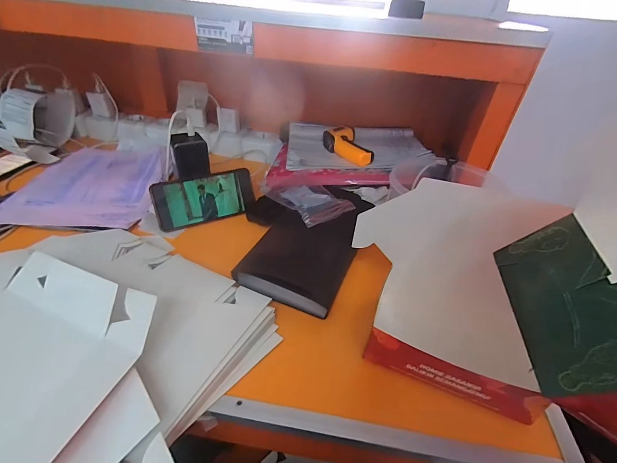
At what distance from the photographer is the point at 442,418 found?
1.101 ft

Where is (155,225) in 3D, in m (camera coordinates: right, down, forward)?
(-0.255, -0.010, 0.532)

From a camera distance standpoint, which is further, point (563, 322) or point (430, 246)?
point (430, 246)

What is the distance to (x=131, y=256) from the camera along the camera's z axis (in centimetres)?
46.0

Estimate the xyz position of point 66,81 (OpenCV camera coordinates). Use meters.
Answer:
(-0.583, -0.362, 0.773)

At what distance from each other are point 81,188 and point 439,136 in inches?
28.34

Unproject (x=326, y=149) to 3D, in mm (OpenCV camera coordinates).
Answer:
(38, -174, 683)

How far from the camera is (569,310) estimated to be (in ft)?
0.634

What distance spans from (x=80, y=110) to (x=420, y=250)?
34.39 inches

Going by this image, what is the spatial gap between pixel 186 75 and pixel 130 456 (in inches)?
31.38

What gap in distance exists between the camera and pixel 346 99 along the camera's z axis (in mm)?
824

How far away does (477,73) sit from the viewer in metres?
0.594

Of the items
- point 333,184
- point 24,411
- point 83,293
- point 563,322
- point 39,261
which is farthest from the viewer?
point 333,184

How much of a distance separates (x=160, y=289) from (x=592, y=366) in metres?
0.412

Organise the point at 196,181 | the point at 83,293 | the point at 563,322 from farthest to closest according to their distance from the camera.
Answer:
the point at 196,181
the point at 83,293
the point at 563,322

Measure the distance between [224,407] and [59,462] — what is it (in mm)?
129

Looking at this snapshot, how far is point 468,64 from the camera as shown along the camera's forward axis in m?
0.604

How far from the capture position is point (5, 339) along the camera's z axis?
331 millimetres

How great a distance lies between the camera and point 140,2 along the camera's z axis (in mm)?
663

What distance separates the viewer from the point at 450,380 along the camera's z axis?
1.038 ft

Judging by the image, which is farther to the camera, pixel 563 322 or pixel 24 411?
pixel 24 411

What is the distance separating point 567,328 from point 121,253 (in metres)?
0.499

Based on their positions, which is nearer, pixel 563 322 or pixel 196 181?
pixel 563 322
